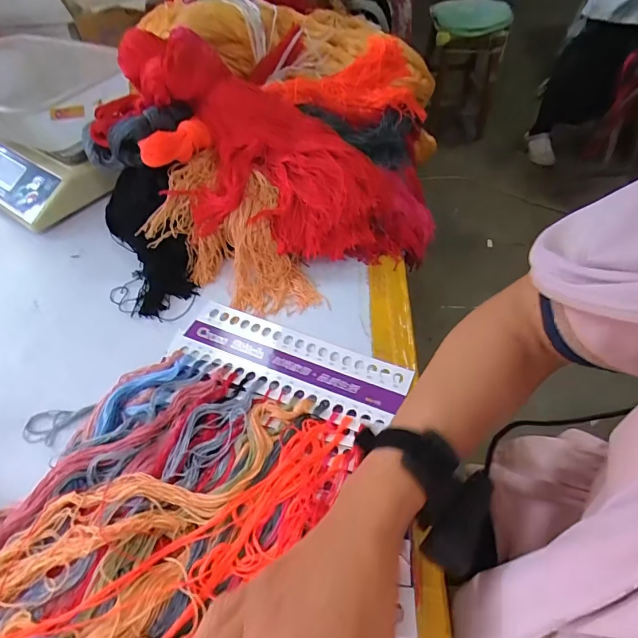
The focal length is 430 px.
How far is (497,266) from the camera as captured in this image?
1.567 metres

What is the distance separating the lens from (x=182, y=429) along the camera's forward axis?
1.239 feet

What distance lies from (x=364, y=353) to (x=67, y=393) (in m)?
0.307

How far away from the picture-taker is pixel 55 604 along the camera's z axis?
0.300 meters

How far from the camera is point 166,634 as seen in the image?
281mm

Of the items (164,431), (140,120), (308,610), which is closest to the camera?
(308,610)

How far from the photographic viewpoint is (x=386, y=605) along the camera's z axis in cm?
24.9

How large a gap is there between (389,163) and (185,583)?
534mm

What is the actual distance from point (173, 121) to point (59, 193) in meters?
0.196

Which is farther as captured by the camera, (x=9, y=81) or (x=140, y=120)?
(x=9, y=81)

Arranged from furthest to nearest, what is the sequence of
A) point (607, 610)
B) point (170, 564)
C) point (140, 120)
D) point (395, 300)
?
point (140, 120) → point (395, 300) → point (170, 564) → point (607, 610)

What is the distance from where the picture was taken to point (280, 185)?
521mm

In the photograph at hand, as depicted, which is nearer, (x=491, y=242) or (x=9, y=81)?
(x=9, y=81)

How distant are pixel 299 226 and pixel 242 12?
1.476 ft

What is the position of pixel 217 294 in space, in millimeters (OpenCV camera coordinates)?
(-120, -30, 507)

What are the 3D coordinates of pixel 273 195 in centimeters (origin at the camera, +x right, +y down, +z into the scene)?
(-5.5, -14.8, 51.7)

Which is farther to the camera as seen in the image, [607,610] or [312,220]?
[312,220]

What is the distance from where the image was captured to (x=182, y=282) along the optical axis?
515mm

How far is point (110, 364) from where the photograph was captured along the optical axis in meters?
0.459

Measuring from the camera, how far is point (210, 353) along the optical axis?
45.1 cm

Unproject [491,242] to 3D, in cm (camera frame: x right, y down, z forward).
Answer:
(60.8, -26.9, 150.6)

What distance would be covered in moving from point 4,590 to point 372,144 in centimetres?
60.6

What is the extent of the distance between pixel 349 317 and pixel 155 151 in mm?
310
